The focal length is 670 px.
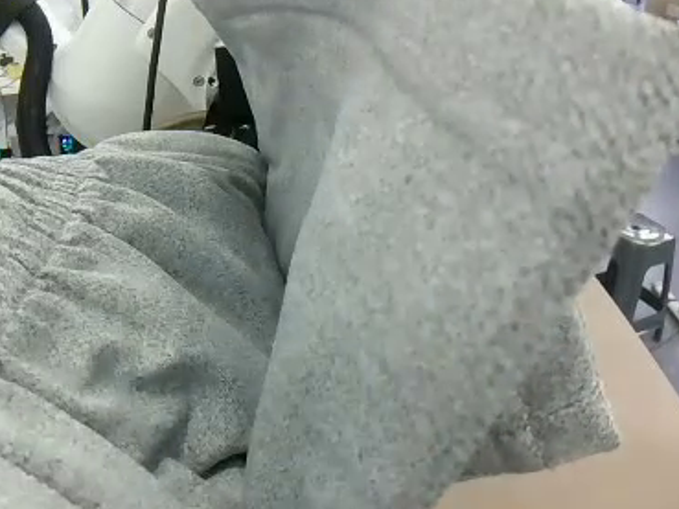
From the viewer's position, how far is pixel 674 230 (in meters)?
3.13

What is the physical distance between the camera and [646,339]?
7.380 feet

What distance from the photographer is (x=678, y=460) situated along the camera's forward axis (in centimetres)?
55.6

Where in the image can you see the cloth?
(118, 392)

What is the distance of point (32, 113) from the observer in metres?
0.75
